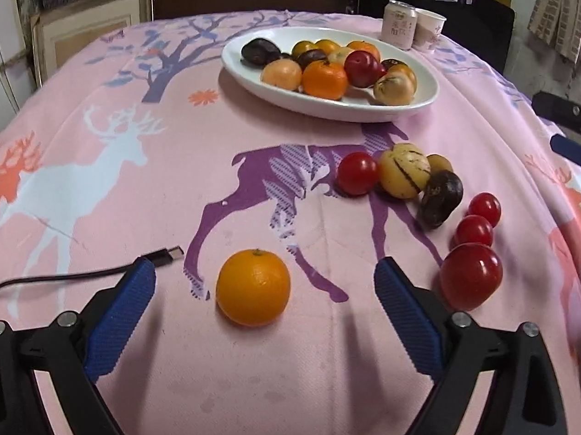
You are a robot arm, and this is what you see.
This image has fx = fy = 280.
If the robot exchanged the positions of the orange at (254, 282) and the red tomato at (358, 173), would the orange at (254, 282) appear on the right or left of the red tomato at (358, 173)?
right
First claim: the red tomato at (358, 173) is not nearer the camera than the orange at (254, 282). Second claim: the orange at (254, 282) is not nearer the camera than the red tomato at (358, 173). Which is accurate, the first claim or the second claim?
the first claim
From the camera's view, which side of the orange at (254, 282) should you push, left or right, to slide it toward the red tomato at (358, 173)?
left
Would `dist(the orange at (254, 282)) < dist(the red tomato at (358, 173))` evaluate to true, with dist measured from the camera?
yes
